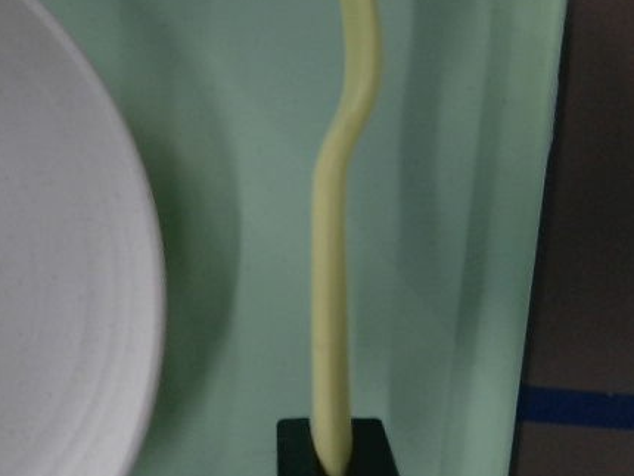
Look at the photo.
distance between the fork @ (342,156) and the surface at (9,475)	12.4 centimetres.
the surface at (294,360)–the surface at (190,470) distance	4.3 centimetres.
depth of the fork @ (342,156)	15.6 centimetres.
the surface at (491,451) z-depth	18.3 centimetres.
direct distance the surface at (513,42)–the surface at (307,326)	9.0 centimetres.
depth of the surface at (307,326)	18.4 centimetres.
